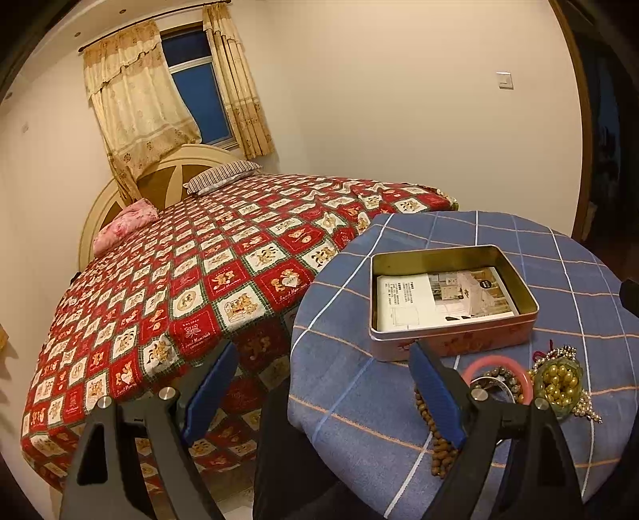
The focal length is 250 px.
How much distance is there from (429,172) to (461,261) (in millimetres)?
1435

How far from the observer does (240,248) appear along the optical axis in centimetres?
56.6

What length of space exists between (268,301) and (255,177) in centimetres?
152.5

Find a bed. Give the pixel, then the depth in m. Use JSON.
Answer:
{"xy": [200, 288], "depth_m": 0.465}

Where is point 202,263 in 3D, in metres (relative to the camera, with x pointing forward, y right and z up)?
(0.559, -0.296, 0.030)

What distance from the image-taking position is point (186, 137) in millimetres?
1682

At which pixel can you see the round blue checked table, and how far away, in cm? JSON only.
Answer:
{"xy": [360, 400], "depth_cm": 21.1}

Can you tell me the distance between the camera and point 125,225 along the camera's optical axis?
4.251 feet

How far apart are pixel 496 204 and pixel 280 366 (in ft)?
4.887

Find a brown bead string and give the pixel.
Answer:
(437, 448)

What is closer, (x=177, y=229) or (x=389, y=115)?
(x=177, y=229)

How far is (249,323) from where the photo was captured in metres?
0.396

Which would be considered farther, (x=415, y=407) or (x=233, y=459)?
(x=233, y=459)

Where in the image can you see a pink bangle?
(495, 360)

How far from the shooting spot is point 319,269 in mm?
460

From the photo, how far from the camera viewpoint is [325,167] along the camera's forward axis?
7.699 ft

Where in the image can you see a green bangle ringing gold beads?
(559, 380)

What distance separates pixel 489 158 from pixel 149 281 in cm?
170.8

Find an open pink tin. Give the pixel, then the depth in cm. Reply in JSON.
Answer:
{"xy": [455, 344], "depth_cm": 22.5}

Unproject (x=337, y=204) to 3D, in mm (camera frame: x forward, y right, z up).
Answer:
(649, 43, 193)

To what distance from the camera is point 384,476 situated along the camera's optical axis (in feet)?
0.470

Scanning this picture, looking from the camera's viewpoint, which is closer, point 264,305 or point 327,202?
point 264,305

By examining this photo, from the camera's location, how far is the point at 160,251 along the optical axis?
81.0cm
